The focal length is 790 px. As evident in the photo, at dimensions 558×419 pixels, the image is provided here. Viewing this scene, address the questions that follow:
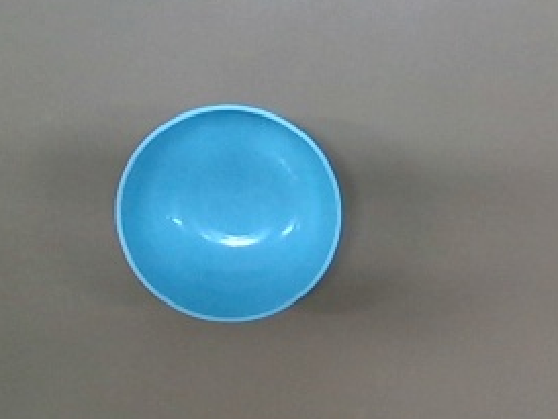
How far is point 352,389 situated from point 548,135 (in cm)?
22.6

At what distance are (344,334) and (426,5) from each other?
233 mm

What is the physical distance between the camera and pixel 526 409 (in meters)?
0.570

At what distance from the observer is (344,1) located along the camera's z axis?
0.505 meters

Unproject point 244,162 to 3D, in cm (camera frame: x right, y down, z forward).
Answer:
(-2.2, -3.1, 52.4)

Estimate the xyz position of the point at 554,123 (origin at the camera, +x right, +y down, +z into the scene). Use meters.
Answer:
(0.187, -0.058, 0.518)

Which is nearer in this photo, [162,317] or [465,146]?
[465,146]

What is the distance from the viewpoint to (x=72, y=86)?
52.5cm

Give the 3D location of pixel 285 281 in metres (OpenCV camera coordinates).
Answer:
(0.005, 0.044, 0.509)

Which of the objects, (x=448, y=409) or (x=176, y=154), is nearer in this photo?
(x=176, y=154)

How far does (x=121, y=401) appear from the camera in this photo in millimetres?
578

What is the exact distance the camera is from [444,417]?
57.4 centimetres

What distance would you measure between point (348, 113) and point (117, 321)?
0.213m

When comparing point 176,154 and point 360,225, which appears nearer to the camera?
point 176,154

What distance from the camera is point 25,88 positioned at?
52.7 cm

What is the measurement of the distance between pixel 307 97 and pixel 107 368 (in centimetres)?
23.4

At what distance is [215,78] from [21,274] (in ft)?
0.612

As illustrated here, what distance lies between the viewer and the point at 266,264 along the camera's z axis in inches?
20.68

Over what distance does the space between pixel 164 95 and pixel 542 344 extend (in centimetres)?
31.6

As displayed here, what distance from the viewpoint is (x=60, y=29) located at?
517mm

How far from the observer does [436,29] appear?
0.506 m
